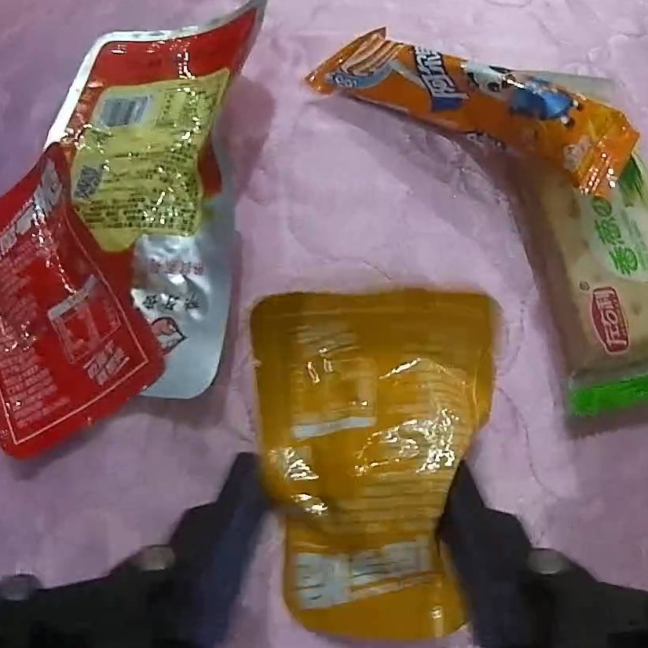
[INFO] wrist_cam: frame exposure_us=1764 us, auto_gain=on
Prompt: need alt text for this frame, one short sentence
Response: Packaged snacks lie on a pink cloth with a dark two-finger gripper at the bottom edge.

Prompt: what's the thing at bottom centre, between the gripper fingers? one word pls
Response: Pouch

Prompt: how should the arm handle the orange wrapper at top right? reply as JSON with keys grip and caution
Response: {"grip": "light pinch across the middle", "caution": "it rests on another pack, so lift it straight up and don't crush the contents"}

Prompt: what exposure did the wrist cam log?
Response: 1764 us

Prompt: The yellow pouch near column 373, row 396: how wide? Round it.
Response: 5 centimeters.

